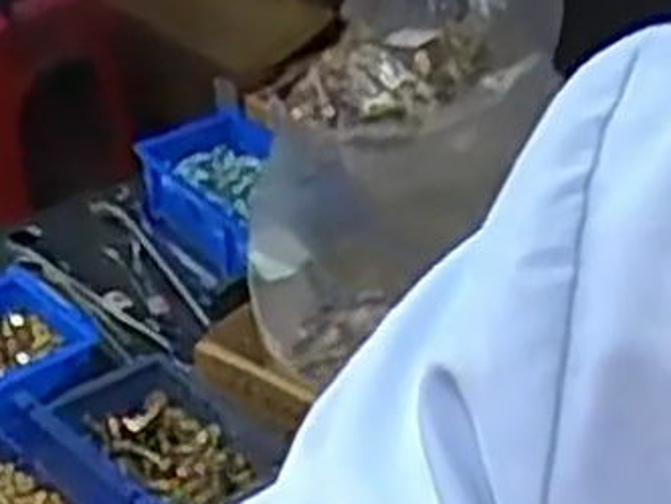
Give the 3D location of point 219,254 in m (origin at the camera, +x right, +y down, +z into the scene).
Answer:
(-0.083, 0.001, 1.048)

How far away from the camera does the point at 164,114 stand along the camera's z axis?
2.60m

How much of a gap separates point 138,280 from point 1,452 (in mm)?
252

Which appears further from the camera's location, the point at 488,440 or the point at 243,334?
the point at 243,334

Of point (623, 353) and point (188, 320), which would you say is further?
point (188, 320)

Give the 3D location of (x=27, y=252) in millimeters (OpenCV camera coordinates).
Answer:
(-222, 0, 1044)

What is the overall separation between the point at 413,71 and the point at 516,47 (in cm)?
12.3

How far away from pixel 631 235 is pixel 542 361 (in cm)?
2.7

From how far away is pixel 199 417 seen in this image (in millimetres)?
879

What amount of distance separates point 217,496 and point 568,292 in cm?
58.4

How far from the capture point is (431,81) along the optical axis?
113.1cm

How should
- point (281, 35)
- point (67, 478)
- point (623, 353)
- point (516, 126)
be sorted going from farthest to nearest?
point (281, 35) → point (516, 126) → point (67, 478) → point (623, 353)

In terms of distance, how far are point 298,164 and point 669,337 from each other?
679 mm

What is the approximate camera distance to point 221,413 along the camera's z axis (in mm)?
882

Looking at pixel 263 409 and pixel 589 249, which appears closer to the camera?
pixel 589 249

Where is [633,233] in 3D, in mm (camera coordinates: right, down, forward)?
(52, -3, 267)

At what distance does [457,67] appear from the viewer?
115.4 cm

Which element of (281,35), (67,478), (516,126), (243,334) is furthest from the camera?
(281,35)

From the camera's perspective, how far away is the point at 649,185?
0.27 m

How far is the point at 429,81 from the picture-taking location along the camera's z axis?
3.702ft

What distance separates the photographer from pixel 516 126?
101.6 cm

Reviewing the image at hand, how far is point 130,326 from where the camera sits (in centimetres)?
100.0

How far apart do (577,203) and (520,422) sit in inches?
1.63
